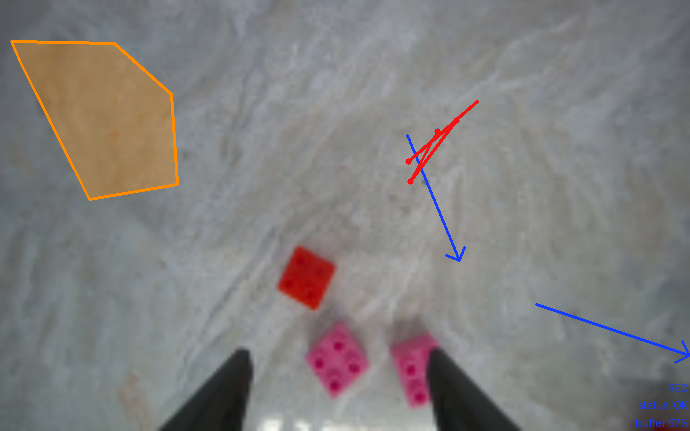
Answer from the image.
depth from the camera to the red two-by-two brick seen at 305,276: 166 millimeters
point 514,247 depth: 183 millimeters
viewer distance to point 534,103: 195 millimeters
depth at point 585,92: 195 millimeters
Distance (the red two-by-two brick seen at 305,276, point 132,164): 171 millimeters
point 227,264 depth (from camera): 188 millimeters
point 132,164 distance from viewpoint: 199 millimeters
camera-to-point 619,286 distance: 178 millimeters
